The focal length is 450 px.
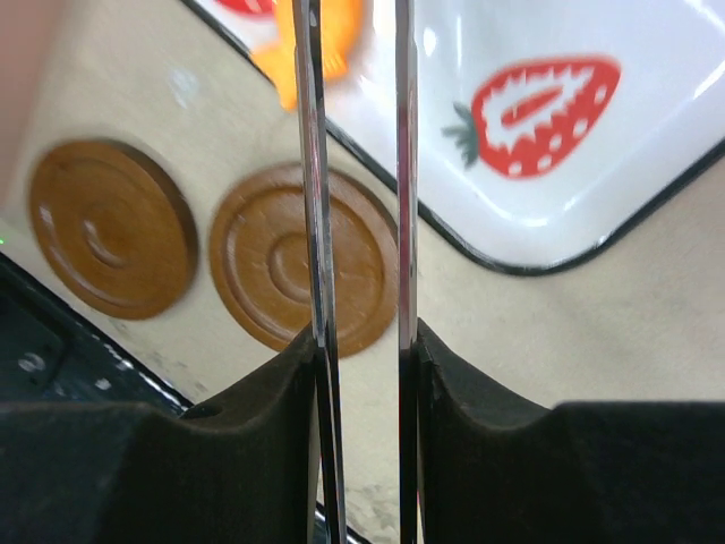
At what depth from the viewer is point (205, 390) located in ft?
0.98

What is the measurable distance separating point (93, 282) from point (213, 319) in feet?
0.26

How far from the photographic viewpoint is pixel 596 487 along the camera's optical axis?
30 millimetres

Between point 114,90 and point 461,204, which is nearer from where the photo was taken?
point 461,204

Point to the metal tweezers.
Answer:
(312, 170)

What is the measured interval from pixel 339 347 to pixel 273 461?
18.6cm

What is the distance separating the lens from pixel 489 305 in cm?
22.6

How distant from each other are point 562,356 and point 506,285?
4.8 cm

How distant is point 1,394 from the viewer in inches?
13.39

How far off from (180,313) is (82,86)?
137mm

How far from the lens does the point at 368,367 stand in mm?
259

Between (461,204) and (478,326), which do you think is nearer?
(461,204)

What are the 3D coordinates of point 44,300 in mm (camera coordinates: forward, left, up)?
(303, 224, -16)

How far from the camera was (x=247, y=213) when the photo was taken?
0.23 meters

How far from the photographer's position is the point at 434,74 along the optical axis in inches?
7.42

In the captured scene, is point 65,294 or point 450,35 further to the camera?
point 65,294

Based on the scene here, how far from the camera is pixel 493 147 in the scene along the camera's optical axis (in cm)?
19.3

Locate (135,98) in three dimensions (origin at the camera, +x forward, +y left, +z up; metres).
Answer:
(0.231, 0.123, 0.094)
